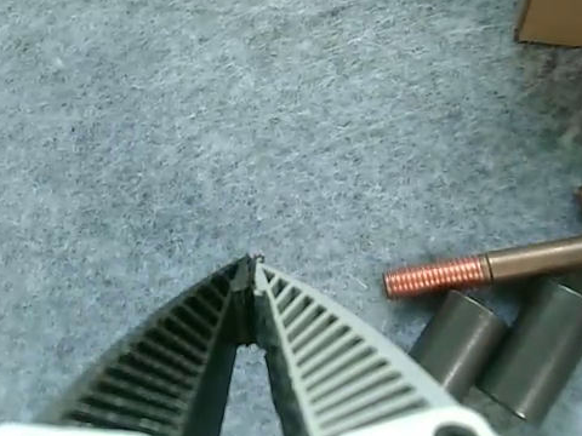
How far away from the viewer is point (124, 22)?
0.208 m

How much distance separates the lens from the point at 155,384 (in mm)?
92

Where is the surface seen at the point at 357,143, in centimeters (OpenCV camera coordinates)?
(2.1, -2.4, 17.4)

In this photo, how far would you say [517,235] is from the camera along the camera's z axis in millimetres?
157

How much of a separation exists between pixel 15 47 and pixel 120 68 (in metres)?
0.051

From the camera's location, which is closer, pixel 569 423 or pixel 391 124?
pixel 569 423

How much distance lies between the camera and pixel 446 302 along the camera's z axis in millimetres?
145

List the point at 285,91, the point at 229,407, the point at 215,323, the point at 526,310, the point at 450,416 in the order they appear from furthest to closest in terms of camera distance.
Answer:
1. the point at 285,91
2. the point at 229,407
3. the point at 526,310
4. the point at 215,323
5. the point at 450,416

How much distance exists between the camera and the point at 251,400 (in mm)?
162

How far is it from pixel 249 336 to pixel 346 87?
9.3 cm

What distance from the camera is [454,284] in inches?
5.92

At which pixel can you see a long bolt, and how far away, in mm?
(515, 260), 146 mm

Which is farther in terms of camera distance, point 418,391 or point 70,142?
point 70,142

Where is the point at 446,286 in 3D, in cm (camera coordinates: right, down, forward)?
(4.2, 1.9, 15.1)

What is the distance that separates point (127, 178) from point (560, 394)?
0.145 m

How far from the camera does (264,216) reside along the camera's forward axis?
175 mm

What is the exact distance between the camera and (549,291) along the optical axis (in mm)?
140

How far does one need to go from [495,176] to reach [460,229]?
0.019 meters
